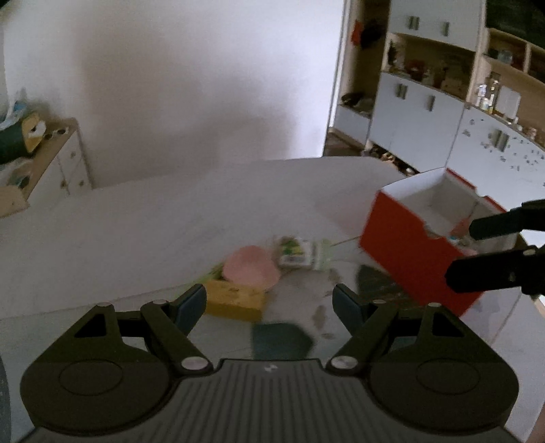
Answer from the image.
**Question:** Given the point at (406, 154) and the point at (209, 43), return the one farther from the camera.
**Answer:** I'd go with the point at (406, 154).

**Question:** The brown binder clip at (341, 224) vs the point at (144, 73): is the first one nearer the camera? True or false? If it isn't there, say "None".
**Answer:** None

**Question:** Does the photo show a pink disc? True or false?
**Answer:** true

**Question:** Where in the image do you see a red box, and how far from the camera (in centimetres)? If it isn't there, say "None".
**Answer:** (413, 258), 30.9 centimetres

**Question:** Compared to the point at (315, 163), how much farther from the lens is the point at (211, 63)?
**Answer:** My estimate is 29.8 centimetres.

